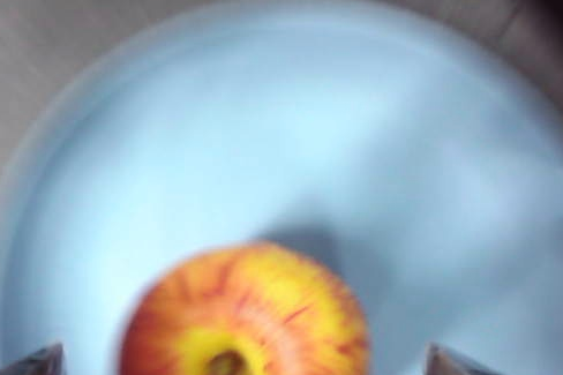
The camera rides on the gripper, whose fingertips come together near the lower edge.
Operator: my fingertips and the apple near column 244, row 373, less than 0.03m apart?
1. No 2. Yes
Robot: 2
